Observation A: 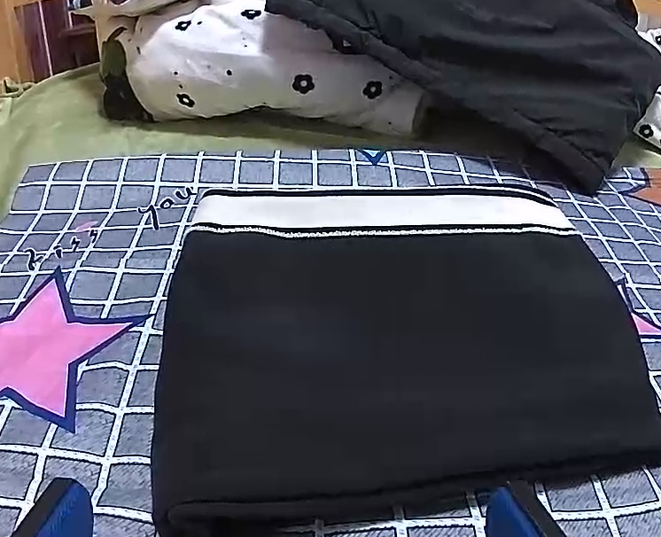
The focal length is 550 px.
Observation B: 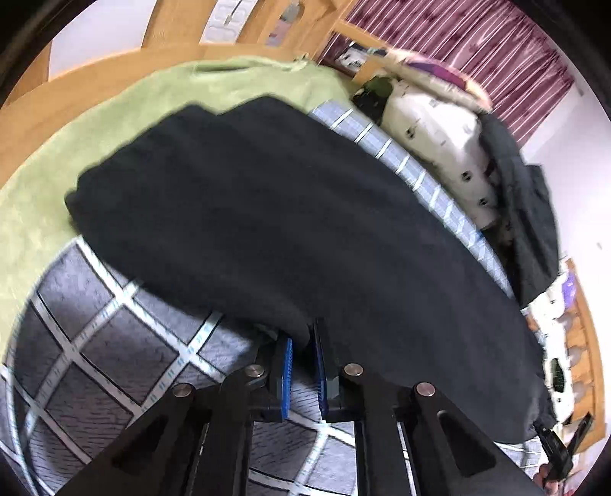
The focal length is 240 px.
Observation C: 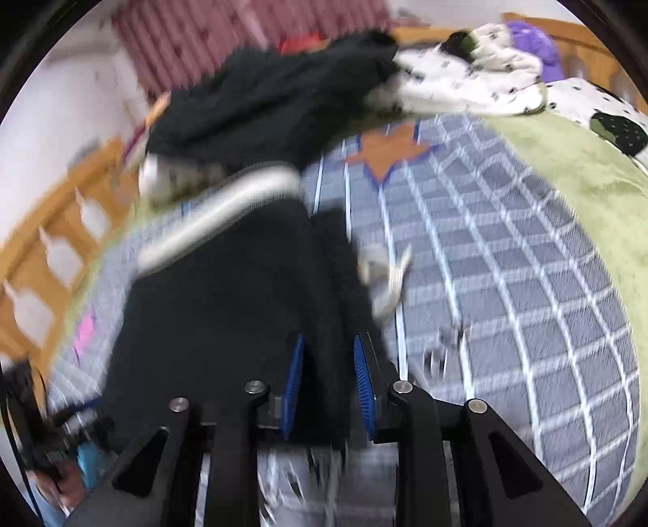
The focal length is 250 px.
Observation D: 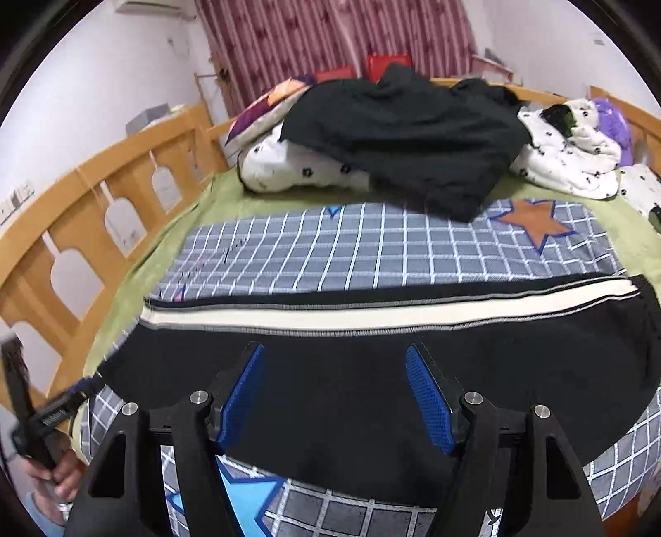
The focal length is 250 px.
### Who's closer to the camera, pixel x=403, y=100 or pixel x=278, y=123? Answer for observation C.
Pixel x=278, y=123 is closer.

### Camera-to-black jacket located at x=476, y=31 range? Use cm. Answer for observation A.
The camera is 60.8 cm from the black jacket located at x=476, y=31.

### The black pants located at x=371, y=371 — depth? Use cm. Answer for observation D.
27.0 cm, roughly.

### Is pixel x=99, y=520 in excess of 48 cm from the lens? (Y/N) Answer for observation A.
N

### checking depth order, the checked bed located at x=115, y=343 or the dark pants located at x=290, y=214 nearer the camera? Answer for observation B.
The nearer one is the checked bed.

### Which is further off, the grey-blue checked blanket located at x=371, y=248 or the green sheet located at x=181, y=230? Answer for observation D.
The green sheet is deeper.

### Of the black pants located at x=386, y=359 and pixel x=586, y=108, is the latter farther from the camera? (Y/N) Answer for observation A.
Y

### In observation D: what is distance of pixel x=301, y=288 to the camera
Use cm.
The depth is 40.6 cm.

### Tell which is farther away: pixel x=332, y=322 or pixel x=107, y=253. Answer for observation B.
My answer is pixel x=332, y=322.

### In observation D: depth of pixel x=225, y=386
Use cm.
Pixel x=225, y=386 sits about 7.9 cm away.

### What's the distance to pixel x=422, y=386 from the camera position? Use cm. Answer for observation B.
Maybe 6.6 cm.

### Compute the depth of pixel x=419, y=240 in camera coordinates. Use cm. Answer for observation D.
The camera is 42.7 cm from pixel x=419, y=240.

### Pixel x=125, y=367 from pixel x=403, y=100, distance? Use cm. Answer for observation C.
69.1 cm

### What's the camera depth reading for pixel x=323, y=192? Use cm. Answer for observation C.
Its depth is about 33.7 cm.

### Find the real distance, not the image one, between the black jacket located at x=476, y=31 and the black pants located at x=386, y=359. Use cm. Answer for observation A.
The distance is about 47.2 cm.

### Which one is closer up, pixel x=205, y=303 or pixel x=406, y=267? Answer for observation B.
Going with pixel x=205, y=303.

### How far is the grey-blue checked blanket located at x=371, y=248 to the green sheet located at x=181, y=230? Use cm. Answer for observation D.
Approximately 62.9 cm.

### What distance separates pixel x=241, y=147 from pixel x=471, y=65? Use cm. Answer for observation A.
About 31.1 cm, straight-line.

